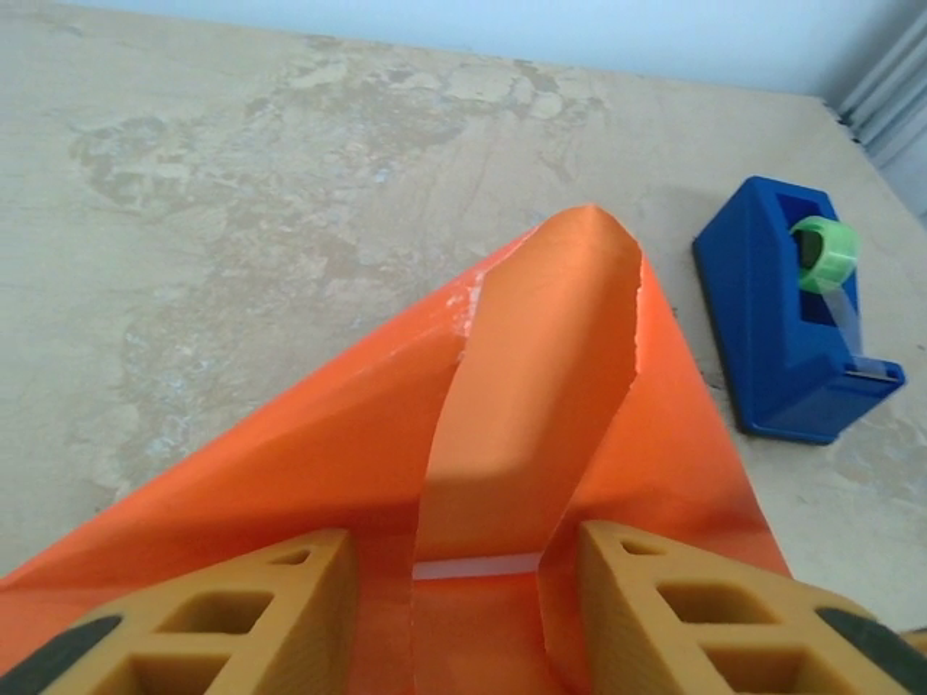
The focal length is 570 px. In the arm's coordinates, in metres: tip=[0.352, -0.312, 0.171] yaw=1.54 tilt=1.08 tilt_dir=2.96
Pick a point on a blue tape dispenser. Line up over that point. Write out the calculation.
Blue tape dispenser: at (790, 326)
Spot straight below the gripper: (462, 549)
Gap right in the picture: about 0.212 m
Gap up in the picture: about 0.157 m
Picture right, in the arm's axes = (cos(yaw), sin(yaw)) = (cos(1.54), sin(1.54)) = (0.031, 1.000)
Picture up, in the arm's axes = (-sin(yaw), cos(yaw)) = (-1.000, 0.031)
Move = gap right * picture right + gap up * picture up = 0.212 * (0.031, 1.000) + 0.157 * (-1.000, 0.031) = (-0.150, 0.217) m
Target = tip + move = (0.352, -0.312) + (-0.150, 0.217) = (0.202, -0.095) m
Distance to move = sqrt((-0.150)^2 + 0.217^2) = 0.264 m
Lined up already (within 0.02 m)? 0.264 >= 0.02, so no
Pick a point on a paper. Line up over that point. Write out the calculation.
Paper: at (536, 333)
Spot straight below the gripper: (462, 549)
Gap right in the picture: about 0.001 m
Gap up in the picture: about 0.022 m
Picture right, in the arm's axes = (cos(yaw), sin(yaw)) = (cos(1.54), sin(1.54)) = (0.031, 1.000)
Picture up, in the arm's axes = (-sin(yaw), cos(yaw)) = (-1.000, 0.031)
Move = gap right * picture right + gap up * picture up = 0.001 * (0.031, 1.000) + 0.022 * (-1.000, 0.031) = (-0.022, 0.002) m
Target = tip + move = (0.352, -0.312) + (-0.022, 0.002) = (0.330, -0.310) m
Distance to move = sqrt((-0.022)^2 + 0.002^2) = 0.022 m
Lined up already (within 0.02 m)? 0.022 >= 0.02, so no
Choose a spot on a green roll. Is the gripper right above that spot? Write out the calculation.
Green roll: at (823, 246)
Spot straight below the gripper: (462, 549)
Gap right in the picture: about 0.232 m
Gap up in the picture: about 0.199 m
Picture right, in the arm's axes = (cos(yaw), sin(yaw)) = (cos(1.54), sin(1.54)) = (0.031, 1.000)
Picture up, in the arm's axes = (-sin(yaw), cos(yaw)) = (-1.000, 0.031)
Move = gap right * picture right + gap up * picture up = 0.232 * (0.031, 1.000) + 0.199 * (-1.000, 0.031) = (-0.192, 0.238) m
Target = tip + move = (0.352, -0.312) + (-0.192, 0.238) = (0.160, -0.074) m
Distance to move = sqrt((-0.192)^2 + 0.238^2) = 0.306 m
Lined up (within 0.02 m)? 0.306 >= 0.02, so no
